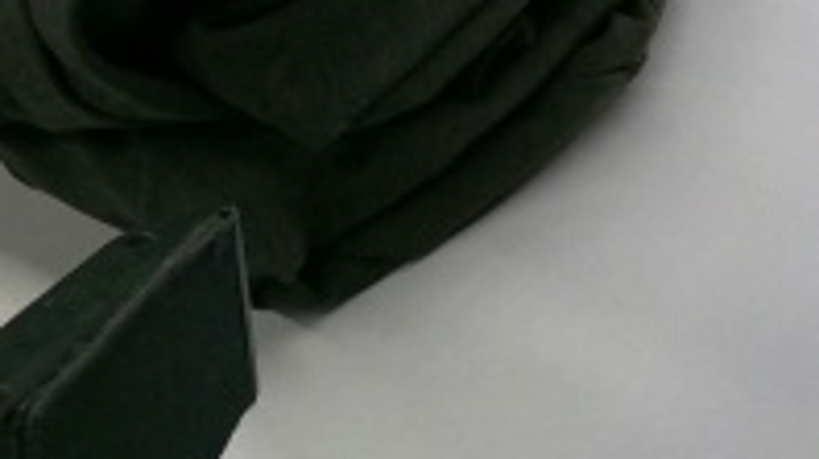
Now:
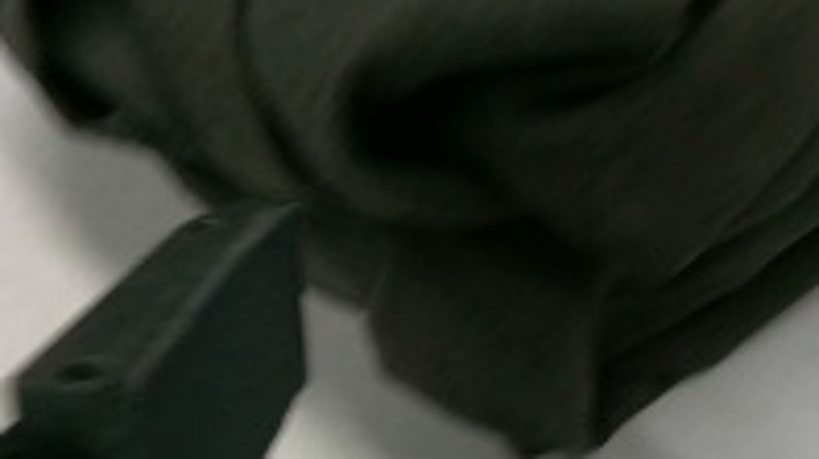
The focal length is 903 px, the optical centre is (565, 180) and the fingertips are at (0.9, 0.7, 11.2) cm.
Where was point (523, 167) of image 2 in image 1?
[213, 65]
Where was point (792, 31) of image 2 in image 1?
out of view
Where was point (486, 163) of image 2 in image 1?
[194, 70]
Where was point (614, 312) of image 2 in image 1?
[321, 198]
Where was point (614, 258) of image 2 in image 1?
[284, 128]
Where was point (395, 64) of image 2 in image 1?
out of view
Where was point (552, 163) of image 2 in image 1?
[232, 61]
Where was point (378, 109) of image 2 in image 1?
[108, 28]
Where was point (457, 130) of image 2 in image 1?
[173, 50]
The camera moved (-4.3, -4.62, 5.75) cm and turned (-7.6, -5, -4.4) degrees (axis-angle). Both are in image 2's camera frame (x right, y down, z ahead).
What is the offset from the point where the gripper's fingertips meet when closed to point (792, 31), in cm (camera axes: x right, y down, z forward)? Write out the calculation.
Match in image 1: out of view, so can't triangulate
Depth ≈ 13.1 cm
Right of the camera = (x - centre x) · depth / focal length = (792 - 565) · 13.1 / 903 = 3.3 cm
Down from the camera = (y - centre y) · depth / focal length = (31 - 180) · 13.1 / 903 = -2.2 cm
From the fingertips = (right, down, depth) - fingertips = (3.3, -2.2, 13.1) - (0.9, 0.7, 11.2) = (2.4, -2.9, 1.9) cm
Would closing now pinch that exact spot? no
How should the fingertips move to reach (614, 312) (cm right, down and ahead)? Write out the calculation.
Match in image 1: (321, 198)
Lens distortion: small
Without the rotation = (321, 198) rotated by (7.6, 5, 4.4) degrees = (406, 63)
Parallax in y = 63 - 312 = -249 px
Pixels from centre = 63 - 180 = -117 px
Depth = (focal length · move down - pixels from centre · move ahead) / parallax = (903 · (-4.62) - (-117) · 5.75) / (-249) = (-4171.86 - (-672.75)) / (-249) = -3499.11 / (-249) = 14.1 cm
Right of the camera = (x - centre x) · depth / focal length = (614 - 565) · 14.1 / 903 = 0.8 cm
Down from the camera = (y - centre y) · depth / focal length = (312 - 180) · 14.1 / 903 = 2.1 cm
From the fingertips = (right, down, depth) - fingertips = (0.8, 2.1, 14.1) - (0.9, 0.7, 11.2) = (-0.1, 1.4, 2.9) cm
Would closing now pinch that exact spot? no
